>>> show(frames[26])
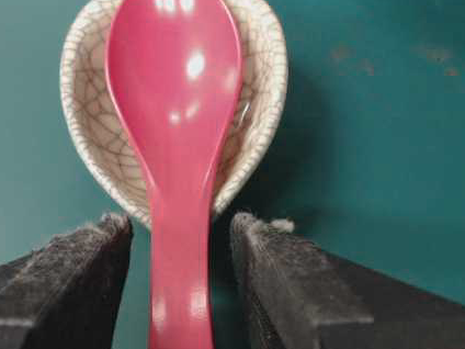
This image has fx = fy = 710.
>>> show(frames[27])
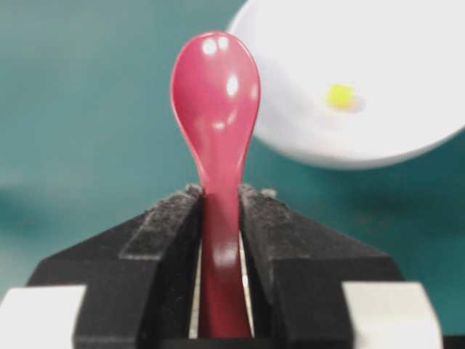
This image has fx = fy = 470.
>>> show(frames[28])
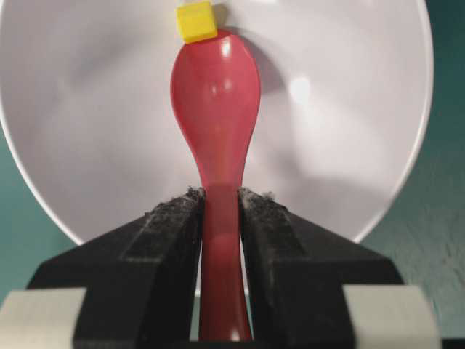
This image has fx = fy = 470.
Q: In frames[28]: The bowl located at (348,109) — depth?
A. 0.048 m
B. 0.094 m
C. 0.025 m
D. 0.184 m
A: D. 0.184 m
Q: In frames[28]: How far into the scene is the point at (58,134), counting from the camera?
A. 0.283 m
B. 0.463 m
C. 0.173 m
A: C. 0.173 m
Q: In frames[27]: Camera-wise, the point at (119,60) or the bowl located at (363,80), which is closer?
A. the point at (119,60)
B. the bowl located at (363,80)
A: B. the bowl located at (363,80)
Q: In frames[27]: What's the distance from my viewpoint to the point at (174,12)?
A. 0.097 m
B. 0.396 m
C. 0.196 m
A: B. 0.396 m
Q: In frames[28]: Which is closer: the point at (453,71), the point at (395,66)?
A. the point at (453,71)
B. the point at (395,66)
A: B. the point at (395,66)
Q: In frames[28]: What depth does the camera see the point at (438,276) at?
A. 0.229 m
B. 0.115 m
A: A. 0.229 m
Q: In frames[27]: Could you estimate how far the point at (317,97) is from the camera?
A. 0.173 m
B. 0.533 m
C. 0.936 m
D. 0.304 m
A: D. 0.304 m
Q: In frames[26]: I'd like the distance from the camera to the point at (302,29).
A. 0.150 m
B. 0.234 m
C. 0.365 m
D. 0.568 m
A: B. 0.234 m
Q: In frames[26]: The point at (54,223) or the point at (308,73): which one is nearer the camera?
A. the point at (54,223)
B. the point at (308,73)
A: A. the point at (54,223)
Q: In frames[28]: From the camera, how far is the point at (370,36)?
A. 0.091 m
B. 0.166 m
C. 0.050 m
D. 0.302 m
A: B. 0.166 m
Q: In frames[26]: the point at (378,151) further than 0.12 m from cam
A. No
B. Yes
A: B. Yes
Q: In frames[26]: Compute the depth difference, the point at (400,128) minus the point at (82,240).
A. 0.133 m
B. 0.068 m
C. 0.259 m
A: B. 0.068 m
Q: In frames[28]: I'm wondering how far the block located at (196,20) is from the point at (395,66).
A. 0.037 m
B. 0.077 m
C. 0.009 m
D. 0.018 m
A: B. 0.077 m
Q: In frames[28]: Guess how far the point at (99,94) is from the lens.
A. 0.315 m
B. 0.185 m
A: B. 0.185 m
